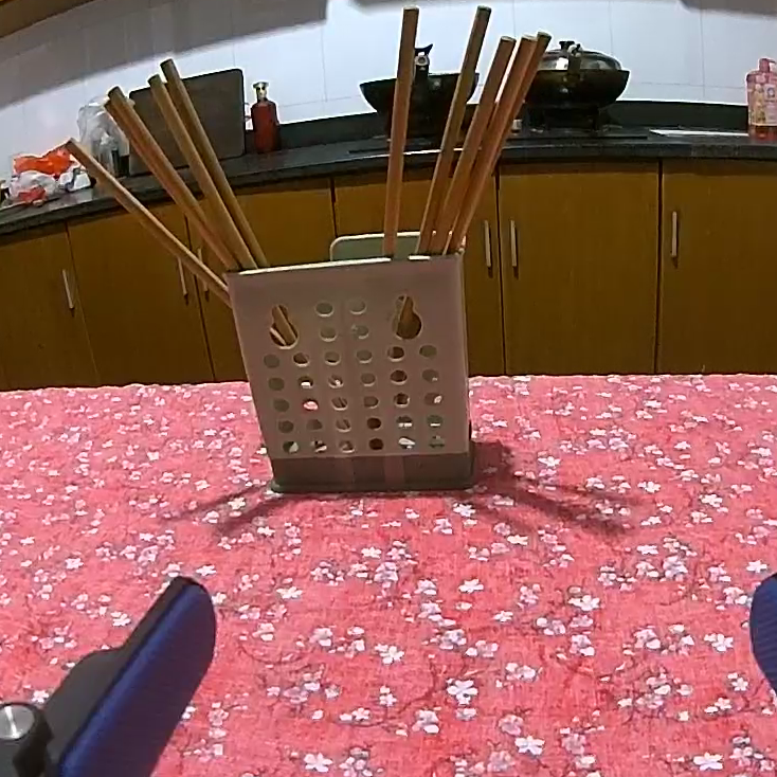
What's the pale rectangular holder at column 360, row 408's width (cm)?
12.8 centimetres
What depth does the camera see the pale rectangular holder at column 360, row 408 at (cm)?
36.8 centimetres
